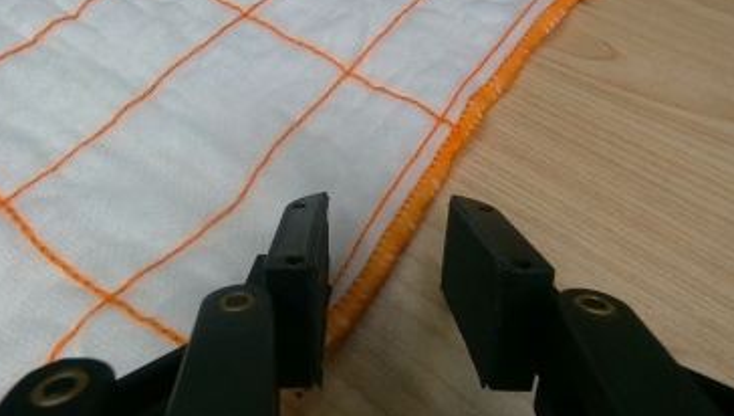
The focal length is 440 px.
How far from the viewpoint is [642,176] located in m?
0.138

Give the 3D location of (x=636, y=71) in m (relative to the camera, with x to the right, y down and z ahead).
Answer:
(0.096, -0.049, 0.161)

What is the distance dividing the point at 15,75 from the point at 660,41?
226 millimetres

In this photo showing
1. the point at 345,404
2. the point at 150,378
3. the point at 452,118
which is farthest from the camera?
the point at 452,118

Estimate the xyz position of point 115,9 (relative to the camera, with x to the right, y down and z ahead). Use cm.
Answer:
(-9.0, -7.1, 15.2)

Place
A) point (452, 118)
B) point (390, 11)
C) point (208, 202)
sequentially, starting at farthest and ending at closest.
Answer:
1. point (390, 11)
2. point (452, 118)
3. point (208, 202)

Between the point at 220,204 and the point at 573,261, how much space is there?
0.320 ft

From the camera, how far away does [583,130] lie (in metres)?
0.145

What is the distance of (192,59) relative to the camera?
0.143 metres

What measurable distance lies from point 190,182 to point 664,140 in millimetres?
149

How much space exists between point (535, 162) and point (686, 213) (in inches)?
1.79

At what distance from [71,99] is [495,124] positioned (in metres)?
0.133

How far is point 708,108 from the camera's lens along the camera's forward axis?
0.511 feet

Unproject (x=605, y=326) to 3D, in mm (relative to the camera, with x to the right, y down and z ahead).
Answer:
(34, 17, 65)

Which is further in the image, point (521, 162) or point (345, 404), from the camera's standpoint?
point (521, 162)

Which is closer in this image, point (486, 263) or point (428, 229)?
point (486, 263)

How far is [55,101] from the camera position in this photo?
0.130m

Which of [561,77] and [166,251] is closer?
[166,251]

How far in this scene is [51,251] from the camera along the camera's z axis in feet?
0.351

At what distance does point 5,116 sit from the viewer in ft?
0.412

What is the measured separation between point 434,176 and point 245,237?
0.057m

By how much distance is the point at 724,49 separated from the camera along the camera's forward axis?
171mm

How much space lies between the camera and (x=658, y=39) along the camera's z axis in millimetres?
171
